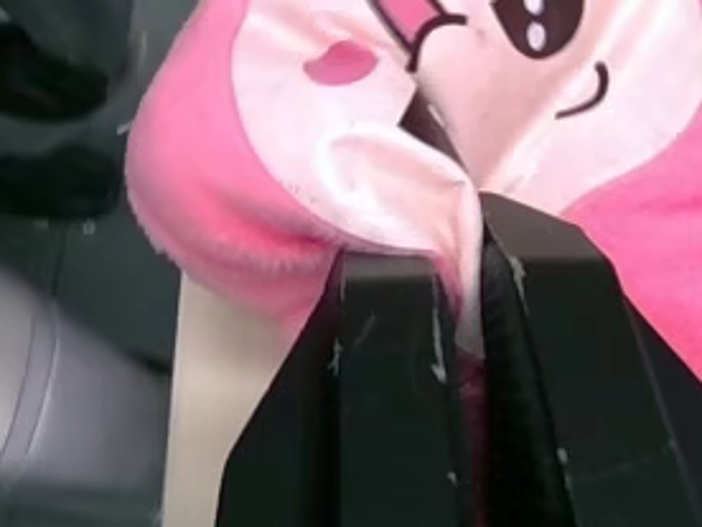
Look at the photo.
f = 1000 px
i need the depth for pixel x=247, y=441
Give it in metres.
About 0.069 m

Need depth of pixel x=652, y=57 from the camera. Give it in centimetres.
About 11.2 cm

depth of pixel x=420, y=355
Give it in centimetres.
About 7.3 cm

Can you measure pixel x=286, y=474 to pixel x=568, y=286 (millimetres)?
About 27 mm

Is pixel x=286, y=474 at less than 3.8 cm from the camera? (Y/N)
N

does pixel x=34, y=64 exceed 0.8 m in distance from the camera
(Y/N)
N

